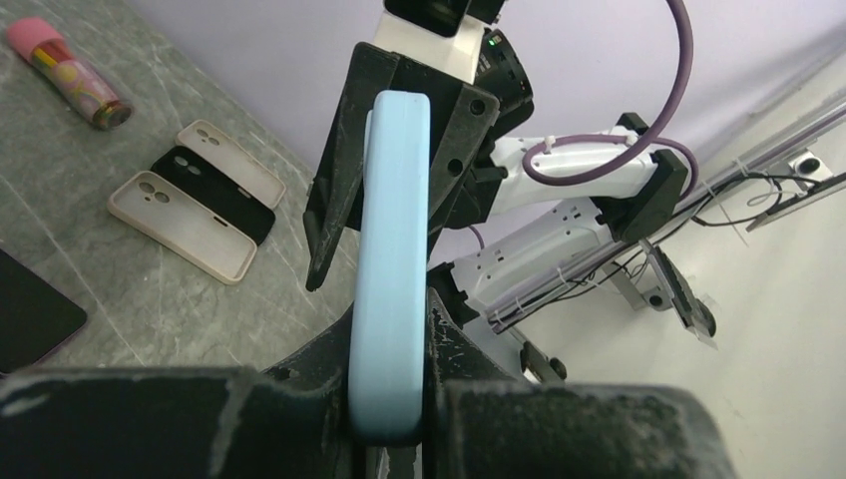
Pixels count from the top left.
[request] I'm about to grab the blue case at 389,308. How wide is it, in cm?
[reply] About 1.1 cm
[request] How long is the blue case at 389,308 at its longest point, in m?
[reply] About 0.067 m
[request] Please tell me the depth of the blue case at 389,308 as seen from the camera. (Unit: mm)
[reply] About 70 mm
